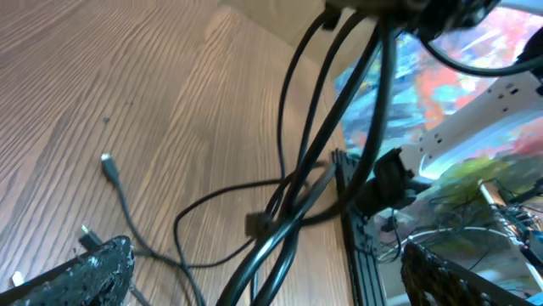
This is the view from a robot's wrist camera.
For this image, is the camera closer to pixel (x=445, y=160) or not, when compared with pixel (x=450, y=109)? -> Yes
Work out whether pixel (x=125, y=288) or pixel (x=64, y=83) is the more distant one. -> Pixel (x=64, y=83)
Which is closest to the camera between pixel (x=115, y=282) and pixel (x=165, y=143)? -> Pixel (x=115, y=282)
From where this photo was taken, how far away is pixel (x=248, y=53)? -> 704 millimetres
